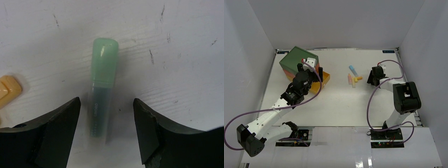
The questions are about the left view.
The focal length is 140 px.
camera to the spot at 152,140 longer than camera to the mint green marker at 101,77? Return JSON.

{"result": false}

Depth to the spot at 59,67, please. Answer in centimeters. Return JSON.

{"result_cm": 14.9}

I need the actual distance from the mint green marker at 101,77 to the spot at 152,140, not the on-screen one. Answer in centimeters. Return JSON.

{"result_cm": 7.8}

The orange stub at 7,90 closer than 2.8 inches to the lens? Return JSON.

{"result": false}

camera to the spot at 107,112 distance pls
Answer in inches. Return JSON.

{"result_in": 5.8}

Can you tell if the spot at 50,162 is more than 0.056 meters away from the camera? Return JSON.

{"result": true}

